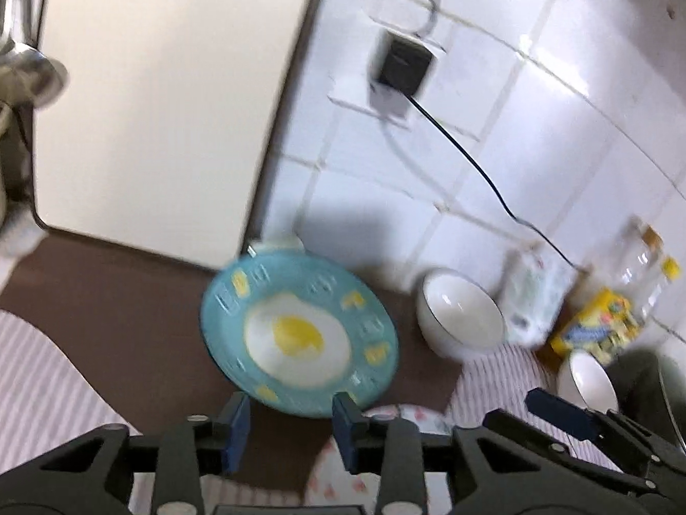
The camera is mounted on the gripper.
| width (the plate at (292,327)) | 0.197 metres |
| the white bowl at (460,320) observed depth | 0.445 metres |
